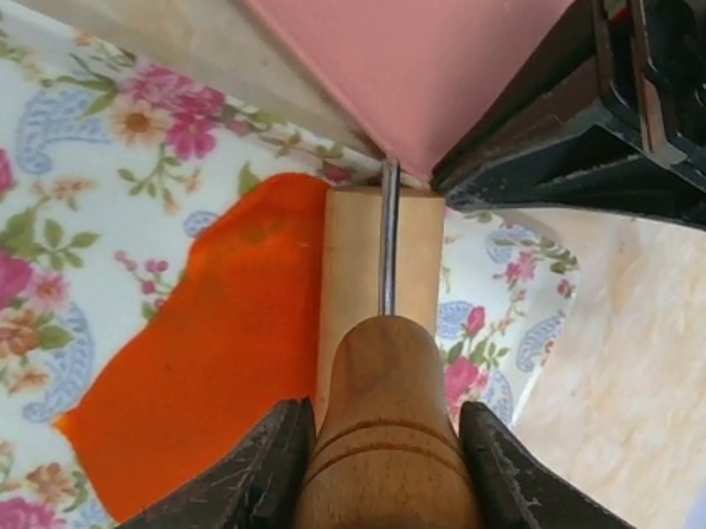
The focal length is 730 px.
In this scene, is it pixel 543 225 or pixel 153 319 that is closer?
pixel 153 319

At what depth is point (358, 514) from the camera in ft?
0.284

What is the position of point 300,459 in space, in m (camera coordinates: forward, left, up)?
(0.118, 0.009, -0.032)

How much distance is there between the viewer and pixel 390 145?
26.3 cm

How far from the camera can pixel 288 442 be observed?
11.6cm

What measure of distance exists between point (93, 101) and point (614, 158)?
15.3 cm

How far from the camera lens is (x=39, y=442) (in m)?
0.229

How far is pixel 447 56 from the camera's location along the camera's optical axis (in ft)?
0.881

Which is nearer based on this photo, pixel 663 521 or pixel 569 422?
pixel 569 422

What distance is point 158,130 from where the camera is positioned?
0.218 meters

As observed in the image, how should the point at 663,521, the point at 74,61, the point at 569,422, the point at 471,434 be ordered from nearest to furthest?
the point at 471,434 → the point at 74,61 → the point at 569,422 → the point at 663,521

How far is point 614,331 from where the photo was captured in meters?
0.403

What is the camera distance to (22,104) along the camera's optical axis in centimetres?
19.6

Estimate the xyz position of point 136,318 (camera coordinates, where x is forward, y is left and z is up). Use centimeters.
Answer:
(23.3, 6.8, -1.7)

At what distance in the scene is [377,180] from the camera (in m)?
0.264

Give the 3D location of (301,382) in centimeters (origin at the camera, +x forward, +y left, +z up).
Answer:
(27.9, 1.9, -4.6)

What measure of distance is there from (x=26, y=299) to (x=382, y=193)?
11.3cm

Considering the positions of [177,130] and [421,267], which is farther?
[421,267]

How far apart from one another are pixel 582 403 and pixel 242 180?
26.6 centimetres

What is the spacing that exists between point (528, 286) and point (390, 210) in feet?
0.419

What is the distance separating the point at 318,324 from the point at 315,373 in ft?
0.067

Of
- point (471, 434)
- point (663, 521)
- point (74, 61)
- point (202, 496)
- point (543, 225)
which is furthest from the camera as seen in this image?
point (663, 521)

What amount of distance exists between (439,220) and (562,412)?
0.196 metres
